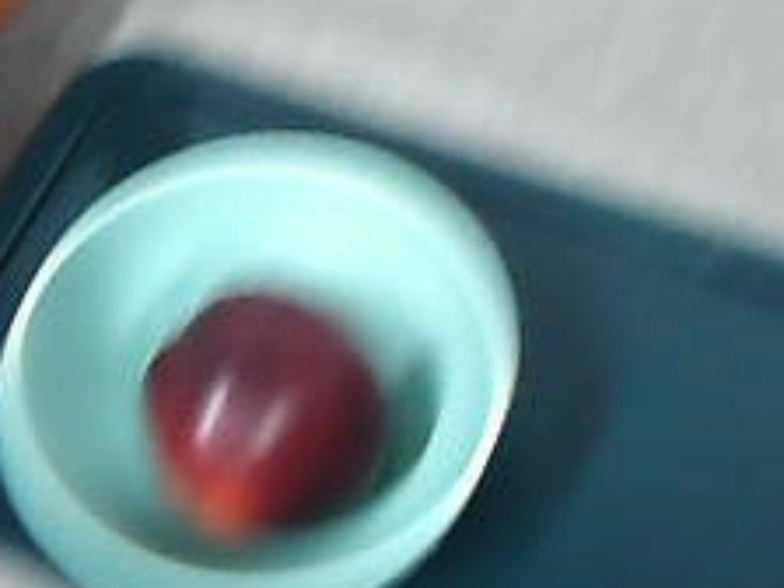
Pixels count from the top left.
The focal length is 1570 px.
Edge to edge, the plum spans 55 mm.
The distance between the lens and the plum is 361 mm.
